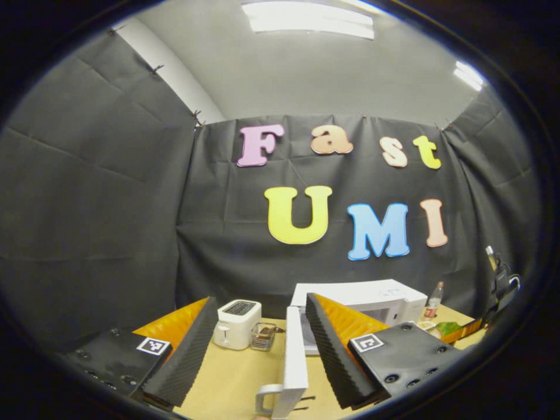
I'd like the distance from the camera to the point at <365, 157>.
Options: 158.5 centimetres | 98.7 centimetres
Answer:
98.7 centimetres
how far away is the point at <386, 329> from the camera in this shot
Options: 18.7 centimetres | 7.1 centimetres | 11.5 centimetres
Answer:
7.1 centimetres
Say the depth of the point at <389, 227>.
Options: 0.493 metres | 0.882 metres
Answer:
0.882 metres
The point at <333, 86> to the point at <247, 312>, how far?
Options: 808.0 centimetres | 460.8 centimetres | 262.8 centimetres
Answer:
262.8 centimetres
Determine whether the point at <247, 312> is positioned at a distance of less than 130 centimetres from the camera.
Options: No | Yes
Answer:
Yes
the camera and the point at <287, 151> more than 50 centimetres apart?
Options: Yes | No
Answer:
Yes
